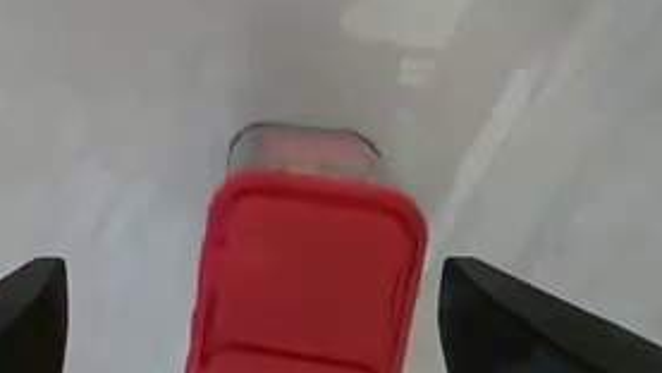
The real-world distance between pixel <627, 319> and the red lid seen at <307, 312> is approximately fourteen centimetres.
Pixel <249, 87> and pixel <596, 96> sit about ten centimetres from each other.
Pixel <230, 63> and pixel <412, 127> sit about six centimetres from each other.
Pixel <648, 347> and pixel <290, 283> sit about nine centimetres from each other.
